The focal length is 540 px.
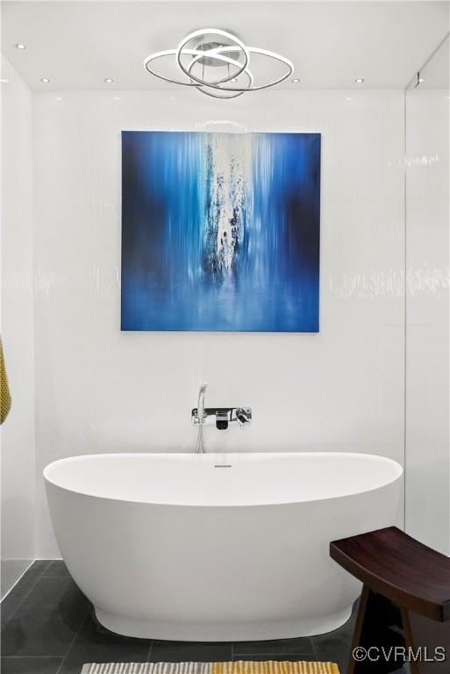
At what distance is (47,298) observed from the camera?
3055 millimetres

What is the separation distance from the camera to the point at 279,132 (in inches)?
120

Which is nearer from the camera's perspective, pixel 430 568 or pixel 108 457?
pixel 430 568

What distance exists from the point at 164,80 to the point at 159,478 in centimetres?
206

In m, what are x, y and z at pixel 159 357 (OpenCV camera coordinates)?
(-0.38, 0.12, 3.07)

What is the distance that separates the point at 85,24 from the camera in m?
2.40

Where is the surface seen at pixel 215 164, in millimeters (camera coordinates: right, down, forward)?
(-55, -976, 3031)

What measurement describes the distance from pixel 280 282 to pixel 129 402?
3.61 ft

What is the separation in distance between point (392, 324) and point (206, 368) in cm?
110

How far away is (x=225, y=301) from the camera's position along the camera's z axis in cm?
304

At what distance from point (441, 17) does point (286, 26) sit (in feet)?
2.21

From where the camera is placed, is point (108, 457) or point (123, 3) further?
point (108, 457)

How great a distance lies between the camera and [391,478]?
2416 millimetres

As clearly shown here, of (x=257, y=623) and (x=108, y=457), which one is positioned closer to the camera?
(x=257, y=623)

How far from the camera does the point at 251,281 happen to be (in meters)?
3.03

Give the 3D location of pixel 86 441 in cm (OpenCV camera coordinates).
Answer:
(-79, 60, 307)

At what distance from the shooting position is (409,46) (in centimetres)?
258

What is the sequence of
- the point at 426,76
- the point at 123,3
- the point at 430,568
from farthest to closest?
the point at 426,76, the point at 123,3, the point at 430,568

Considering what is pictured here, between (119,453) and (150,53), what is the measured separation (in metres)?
2.11

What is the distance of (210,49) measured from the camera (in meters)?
2.46

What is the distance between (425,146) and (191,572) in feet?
7.71

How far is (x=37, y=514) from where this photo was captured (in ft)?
10.1

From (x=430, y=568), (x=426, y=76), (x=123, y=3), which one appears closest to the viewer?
(x=430, y=568)
